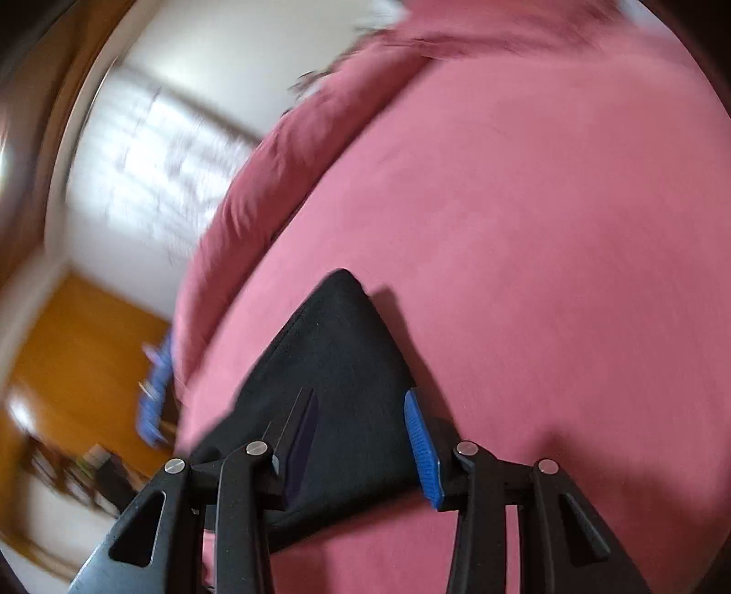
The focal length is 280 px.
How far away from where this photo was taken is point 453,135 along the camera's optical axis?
0.342 metres

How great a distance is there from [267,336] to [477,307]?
15.24 inches

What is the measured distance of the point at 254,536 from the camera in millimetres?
45

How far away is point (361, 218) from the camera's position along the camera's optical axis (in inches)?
16.90

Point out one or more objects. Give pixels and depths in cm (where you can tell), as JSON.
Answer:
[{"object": "black pants", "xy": [347, 347]}, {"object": "pink bedspread", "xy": [549, 228], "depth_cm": 17.9}]

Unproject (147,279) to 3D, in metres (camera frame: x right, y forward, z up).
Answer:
(-2.548, 2.618, 0.463)

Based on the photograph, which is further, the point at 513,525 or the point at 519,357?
the point at 519,357

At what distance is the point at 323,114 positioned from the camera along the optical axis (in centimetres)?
63.9

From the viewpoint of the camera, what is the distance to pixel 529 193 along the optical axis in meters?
0.206

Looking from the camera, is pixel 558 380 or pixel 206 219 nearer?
pixel 558 380

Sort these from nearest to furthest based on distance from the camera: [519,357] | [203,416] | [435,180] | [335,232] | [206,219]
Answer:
1. [519,357]
2. [435,180]
3. [335,232]
4. [203,416]
5. [206,219]

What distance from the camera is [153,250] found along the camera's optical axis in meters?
2.388

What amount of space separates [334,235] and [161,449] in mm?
2630

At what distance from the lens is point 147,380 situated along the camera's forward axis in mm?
2133

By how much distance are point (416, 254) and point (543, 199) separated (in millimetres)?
142

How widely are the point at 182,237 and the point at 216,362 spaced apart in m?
2.433

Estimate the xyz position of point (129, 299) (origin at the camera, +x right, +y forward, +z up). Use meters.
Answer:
(-2.827, 2.565, 0.236)

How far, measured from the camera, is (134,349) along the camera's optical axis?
2.186 meters
